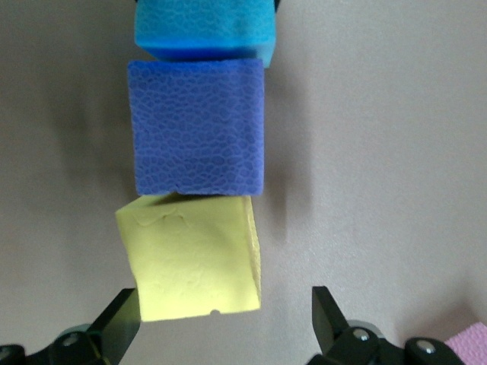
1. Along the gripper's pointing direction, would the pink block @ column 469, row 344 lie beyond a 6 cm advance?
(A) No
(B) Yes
(A)
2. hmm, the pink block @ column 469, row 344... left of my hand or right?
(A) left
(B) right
(B)
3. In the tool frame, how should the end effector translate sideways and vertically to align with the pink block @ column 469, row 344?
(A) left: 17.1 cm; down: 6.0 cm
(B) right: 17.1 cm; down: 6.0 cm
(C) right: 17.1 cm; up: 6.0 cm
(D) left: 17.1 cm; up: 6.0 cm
(B)
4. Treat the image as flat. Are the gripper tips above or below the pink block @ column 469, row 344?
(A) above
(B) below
(A)
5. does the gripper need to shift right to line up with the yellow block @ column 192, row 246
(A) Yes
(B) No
(B)
